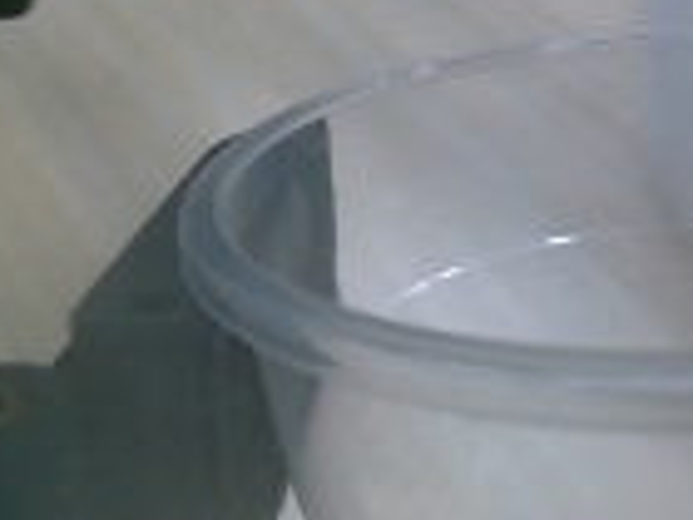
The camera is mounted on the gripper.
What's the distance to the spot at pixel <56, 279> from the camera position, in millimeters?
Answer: about 246 millimeters
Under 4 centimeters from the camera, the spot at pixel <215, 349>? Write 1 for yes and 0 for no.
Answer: 0
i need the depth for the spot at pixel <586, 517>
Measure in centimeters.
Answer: about 6.8 centimeters
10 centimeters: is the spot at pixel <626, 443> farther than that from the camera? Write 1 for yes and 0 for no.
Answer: 0
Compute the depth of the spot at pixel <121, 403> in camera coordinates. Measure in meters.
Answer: about 0.082 meters
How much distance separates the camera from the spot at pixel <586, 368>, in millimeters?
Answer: about 63 millimeters
